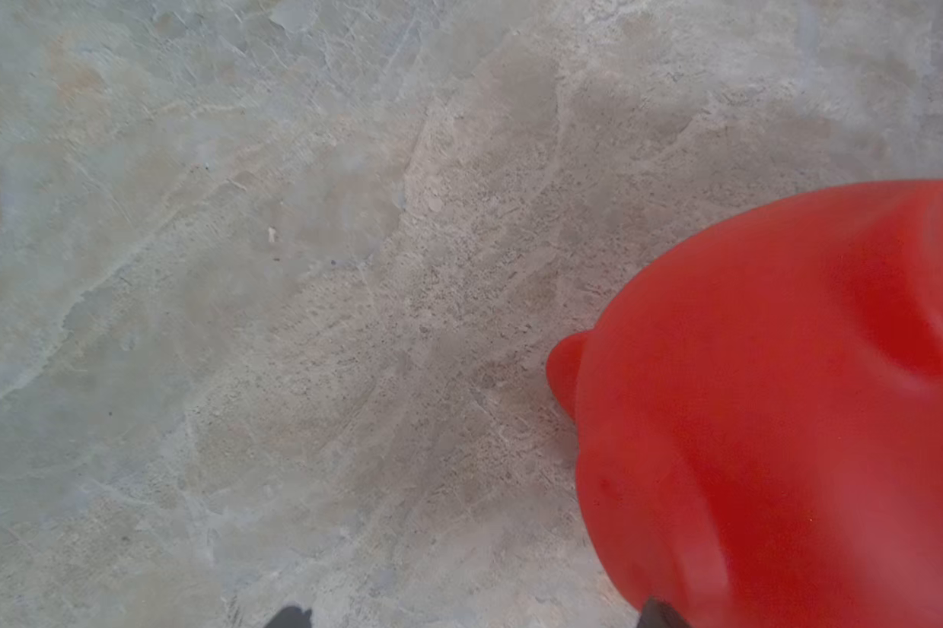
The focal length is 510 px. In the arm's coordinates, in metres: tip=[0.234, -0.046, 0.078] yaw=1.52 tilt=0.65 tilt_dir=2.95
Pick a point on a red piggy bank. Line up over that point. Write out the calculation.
Red piggy bank: at (899, 465)
Spot straight below the gripper: (457, 542)
Gap right in the image ~ 0.067 m
Gap up in the image ~ 0.027 m
Image right, in the arm's axes = (cos(yaw), sin(yaw)) = (cos(1.52), sin(1.52)) = (0.051, 0.999)
Image up, in the arm's axes = (-sin(yaw), cos(yaw)) = (-0.999, 0.051)
Move = gap right * image right + gap up * image up = 0.067 * (0.051, 0.999) + 0.027 * (-0.999, 0.051) = (-0.024, 0.068) m
Target = tip + move = (0.234, -0.046) + (-0.024, 0.068) = (0.210, 0.022) m
Distance to move = sqrt((-0.024)**2 + 0.068**2) = 0.072 m
Lined up before the move (within 0.02 m)? 0.072 >= 0.02, so no
